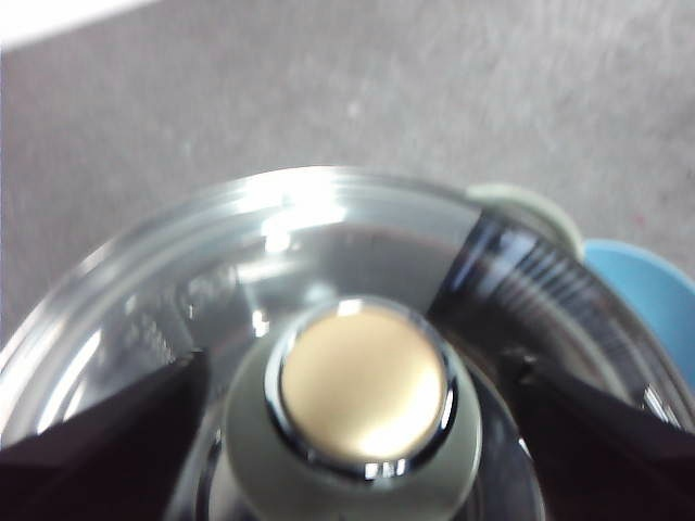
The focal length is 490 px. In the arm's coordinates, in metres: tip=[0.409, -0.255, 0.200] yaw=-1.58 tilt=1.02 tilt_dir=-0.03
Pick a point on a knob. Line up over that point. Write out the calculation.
Knob: pixel (364, 392)
Where the gripper would land: (355, 360)
Gap right in the image ≈ 0.001 m
Gap up in the image ≈ -0.013 m
Image right, in the arm's axes = (cos(yaw), sin(yaw)) = (cos(-1.58), sin(-1.58)) = (-0.009, -1.000)
Image up, in the arm's axes = (-sin(yaw), cos(yaw)) = (1.000, -0.009)
Move = gap right × image right + gap up × image up = 0.001 × (-0.009, -1.000) + (-0.013) × (1.000, -0.009) = (-0.013, -0.001) m
Goal = tip + move = (0.409, -0.255) + (-0.013, -0.001) = (0.396, -0.256) m
Distance to move = √((-0.013)² + (-0.001)²) = 0.013 m
Lined up before the move (within 0.02 m)? 0.013 < 0.02, so yes
